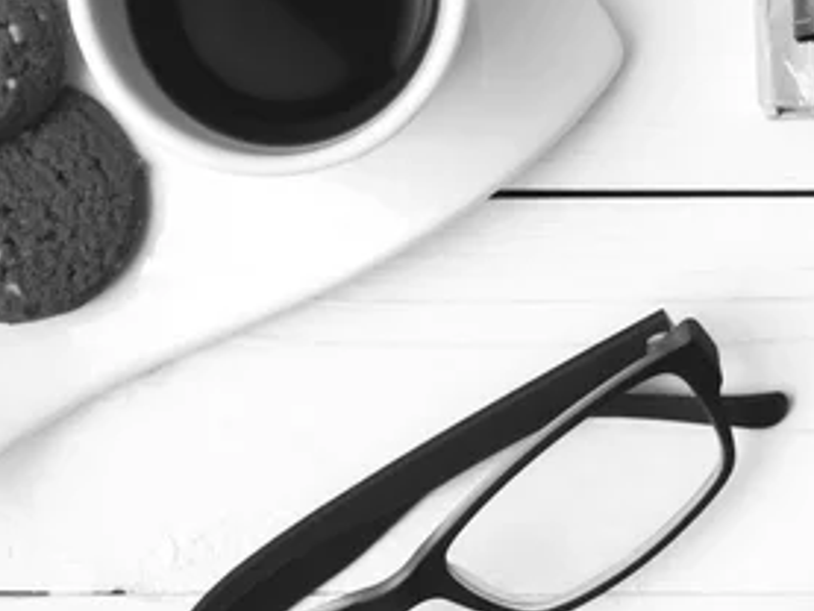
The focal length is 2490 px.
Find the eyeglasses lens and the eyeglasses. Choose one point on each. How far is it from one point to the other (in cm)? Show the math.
Eyeglasses lens: at (586, 509), depth ≈ 45.1 cm
Eyeglasses: at (483, 559), depth ≈ 45.2 cm
Offset in the image plane ≈ 2.1 cm
Depth offset = 45.2 - 45.1 = 0.1 cm
Distance = √(offset in the image plane² + depth offset²) = √(2.1² + 0.1²) = 2.1 cm
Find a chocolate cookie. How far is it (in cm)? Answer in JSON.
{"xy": [30, 215], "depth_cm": 40.8}
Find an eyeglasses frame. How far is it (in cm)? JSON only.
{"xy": [415, 591], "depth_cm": 43.4}
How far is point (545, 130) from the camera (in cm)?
42.8
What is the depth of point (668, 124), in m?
0.442
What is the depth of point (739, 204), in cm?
44.4
